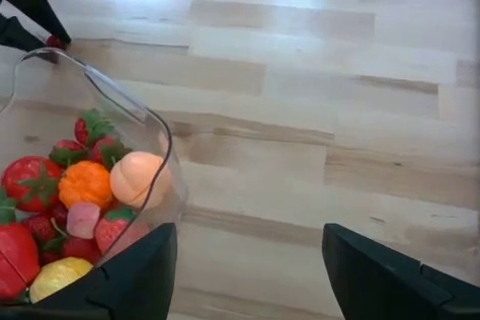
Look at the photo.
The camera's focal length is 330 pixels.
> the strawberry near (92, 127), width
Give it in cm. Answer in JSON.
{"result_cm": 3.6}
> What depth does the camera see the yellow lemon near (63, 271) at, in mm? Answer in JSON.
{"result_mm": 266}
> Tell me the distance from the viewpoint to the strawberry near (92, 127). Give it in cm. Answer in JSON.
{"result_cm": 33.3}
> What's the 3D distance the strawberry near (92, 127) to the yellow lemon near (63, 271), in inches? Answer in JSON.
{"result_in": 5.7}
